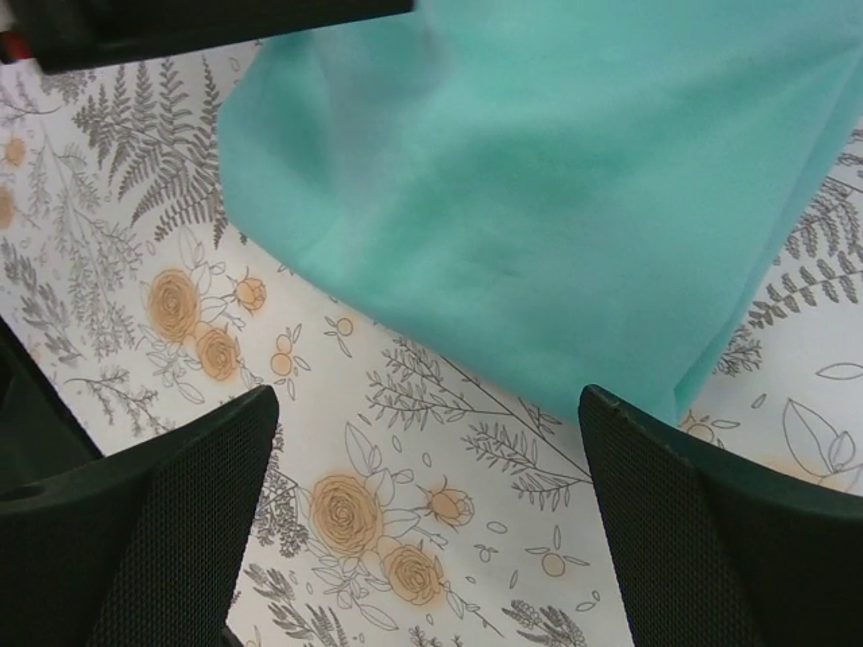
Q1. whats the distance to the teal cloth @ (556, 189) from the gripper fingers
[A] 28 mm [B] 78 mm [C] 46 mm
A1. B

